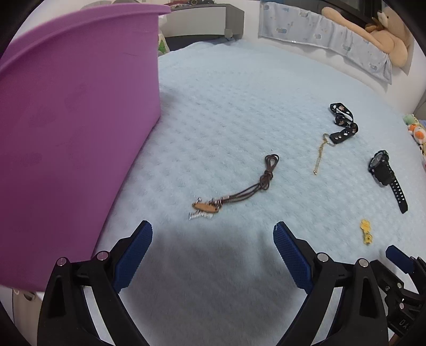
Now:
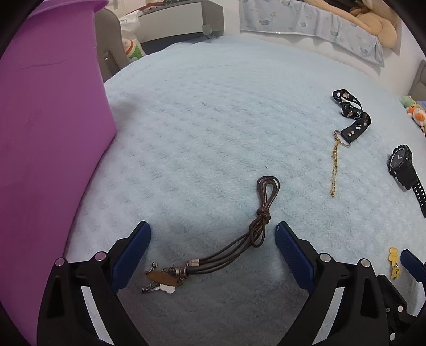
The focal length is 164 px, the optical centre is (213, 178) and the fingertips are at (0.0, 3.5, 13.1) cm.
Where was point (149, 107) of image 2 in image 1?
[186, 100]
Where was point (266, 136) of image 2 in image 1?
[272, 131]
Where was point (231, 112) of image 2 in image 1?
[249, 112]
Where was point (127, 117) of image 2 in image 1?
[168, 106]
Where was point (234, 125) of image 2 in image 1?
[251, 121]
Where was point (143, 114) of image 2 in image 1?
[182, 105]
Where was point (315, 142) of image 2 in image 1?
[307, 139]
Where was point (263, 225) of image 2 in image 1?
[268, 180]
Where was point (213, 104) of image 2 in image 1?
[236, 105]
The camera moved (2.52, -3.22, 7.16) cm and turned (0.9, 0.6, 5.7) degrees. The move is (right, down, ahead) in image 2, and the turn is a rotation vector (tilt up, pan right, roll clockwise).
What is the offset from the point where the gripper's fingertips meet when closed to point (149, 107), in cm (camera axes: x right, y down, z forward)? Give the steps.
Same point in image 1: (186, 100)
Lens distortion: too large to triangulate
Depth ~ 21.1 cm
Right of the camera ~ -9.4 cm
Down from the camera ~ -10.5 cm
From the fingertips = (right, down, depth) - fingertips = (-9.4, -10.5, 21.1) - (0.0, 3.5, 13.1) = (-9.4, -14.0, 8.0) cm
If I closed now, would that point be between the fingertips? no
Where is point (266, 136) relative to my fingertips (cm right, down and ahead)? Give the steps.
Same point in image 1: (272, 131)
Lens distortion: small
Without the rotation = (272, 131) rotated by (-0.9, -0.6, -5.7) degrees = (265, 128)
Shift in y = 128 - 136 = -8 px, too small to triangulate
Depth ~ 16.0 cm
Right of the camera ~ 5.6 cm
Down from the camera ~ -4.3 cm
From the fingertips = (right, down, depth) - fingertips = (5.6, -4.3, 16.0) - (0.0, 3.5, 13.1) = (5.6, -7.8, 2.9) cm
If I closed now, would that point be between the fingertips? no
